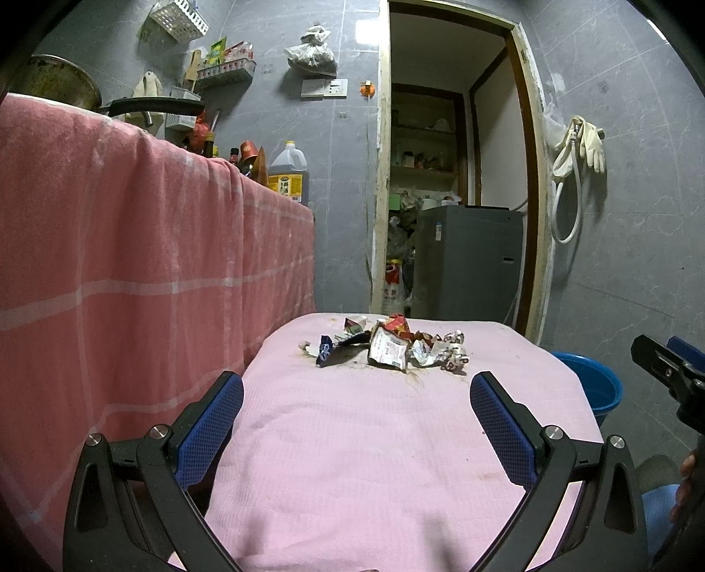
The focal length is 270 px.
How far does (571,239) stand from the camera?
84.4 cm

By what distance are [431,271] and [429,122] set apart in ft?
4.777

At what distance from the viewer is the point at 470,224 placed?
4.064 feet

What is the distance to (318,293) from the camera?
940mm

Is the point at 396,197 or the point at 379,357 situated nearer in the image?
the point at 379,357

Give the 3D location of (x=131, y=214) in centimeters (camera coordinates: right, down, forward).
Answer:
(-14.9, -5.5, 13.0)

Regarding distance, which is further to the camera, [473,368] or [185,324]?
[473,368]

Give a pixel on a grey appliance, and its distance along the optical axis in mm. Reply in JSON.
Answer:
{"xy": [467, 260], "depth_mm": 1276}

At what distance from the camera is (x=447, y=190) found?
2.066 metres

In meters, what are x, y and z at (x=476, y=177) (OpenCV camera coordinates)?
(0.980, -0.955, 1.850)

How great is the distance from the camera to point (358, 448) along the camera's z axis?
7.68 inches

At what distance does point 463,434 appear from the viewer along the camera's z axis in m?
0.200

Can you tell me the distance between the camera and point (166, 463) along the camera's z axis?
0.050 m

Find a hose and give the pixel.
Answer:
[578,181]

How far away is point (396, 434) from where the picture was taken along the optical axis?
0.210 m

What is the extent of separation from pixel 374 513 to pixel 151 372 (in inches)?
7.55

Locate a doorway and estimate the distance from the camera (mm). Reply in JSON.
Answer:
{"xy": [454, 176], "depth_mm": 2009}

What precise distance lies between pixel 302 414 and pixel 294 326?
0.808 feet

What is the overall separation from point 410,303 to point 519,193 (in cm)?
106.7

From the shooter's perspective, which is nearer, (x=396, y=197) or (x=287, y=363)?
(x=287, y=363)
